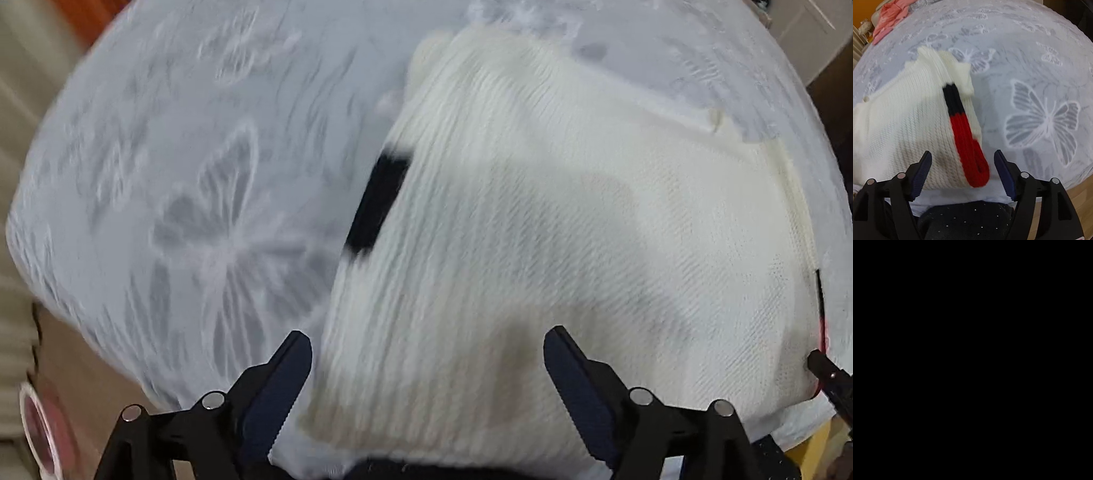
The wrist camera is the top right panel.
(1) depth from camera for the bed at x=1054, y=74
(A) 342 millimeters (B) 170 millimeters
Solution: B
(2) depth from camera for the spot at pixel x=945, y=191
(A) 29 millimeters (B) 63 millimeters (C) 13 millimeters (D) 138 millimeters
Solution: D
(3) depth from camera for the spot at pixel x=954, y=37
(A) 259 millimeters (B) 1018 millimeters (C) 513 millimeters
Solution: A
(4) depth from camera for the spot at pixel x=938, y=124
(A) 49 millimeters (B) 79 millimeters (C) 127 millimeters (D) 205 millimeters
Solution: C
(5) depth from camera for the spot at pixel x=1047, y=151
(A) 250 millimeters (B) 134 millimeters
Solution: B
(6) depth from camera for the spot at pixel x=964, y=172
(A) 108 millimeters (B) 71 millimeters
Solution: A
